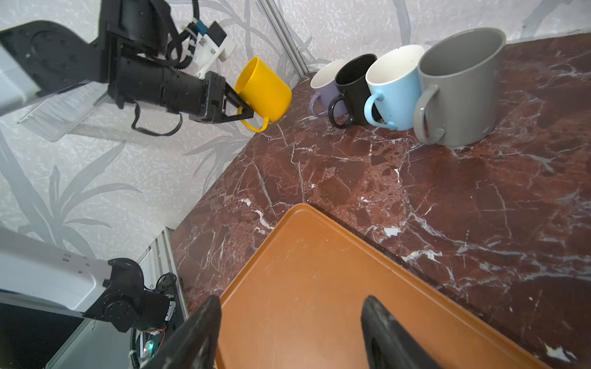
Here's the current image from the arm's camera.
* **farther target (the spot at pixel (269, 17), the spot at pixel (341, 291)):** the spot at pixel (269, 17)
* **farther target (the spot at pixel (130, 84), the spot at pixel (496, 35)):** the spot at pixel (130, 84)
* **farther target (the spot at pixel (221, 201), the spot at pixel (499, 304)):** the spot at pixel (221, 201)
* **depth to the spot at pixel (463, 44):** 263 mm
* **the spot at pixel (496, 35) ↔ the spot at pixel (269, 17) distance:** 647 mm
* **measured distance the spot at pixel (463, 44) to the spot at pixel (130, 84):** 431 mm
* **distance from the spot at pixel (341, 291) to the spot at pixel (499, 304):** 155 mm
